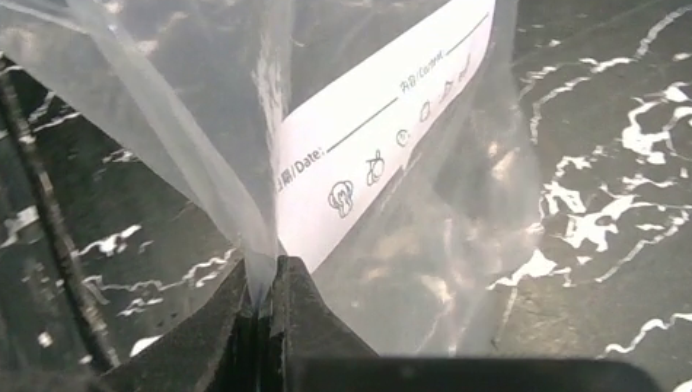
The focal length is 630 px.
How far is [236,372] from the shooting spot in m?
0.101

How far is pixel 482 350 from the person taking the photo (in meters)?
0.344

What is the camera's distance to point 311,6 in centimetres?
35.8

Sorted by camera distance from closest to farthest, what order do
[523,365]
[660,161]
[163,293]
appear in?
[523,365] < [660,161] < [163,293]

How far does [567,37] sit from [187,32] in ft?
0.683

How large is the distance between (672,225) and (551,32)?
0.385 ft

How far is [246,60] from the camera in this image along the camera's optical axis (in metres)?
0.355

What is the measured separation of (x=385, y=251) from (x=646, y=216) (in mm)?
135

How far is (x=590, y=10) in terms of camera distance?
340 mm

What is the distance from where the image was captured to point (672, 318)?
33.6cm

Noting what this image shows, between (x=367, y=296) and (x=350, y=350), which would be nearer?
(x=350, y=350)

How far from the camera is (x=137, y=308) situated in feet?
1.187

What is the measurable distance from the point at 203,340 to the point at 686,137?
317 millimetres

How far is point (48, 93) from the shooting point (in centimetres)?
36.7

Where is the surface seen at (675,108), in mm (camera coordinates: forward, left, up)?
(336, -168, 45)

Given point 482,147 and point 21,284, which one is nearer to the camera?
point 482,147

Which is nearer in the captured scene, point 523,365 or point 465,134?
point 523,365

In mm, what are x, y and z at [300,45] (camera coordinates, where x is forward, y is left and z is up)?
(356, 26, 85)

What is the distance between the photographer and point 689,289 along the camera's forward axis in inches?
13.18

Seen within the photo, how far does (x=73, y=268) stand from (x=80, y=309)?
0.081 ft

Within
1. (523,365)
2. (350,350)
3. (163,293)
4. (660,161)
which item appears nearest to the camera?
(523,365)

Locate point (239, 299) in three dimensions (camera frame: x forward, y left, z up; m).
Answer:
(0.115, 0.020, -0.019)

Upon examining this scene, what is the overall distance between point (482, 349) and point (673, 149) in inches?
5.61
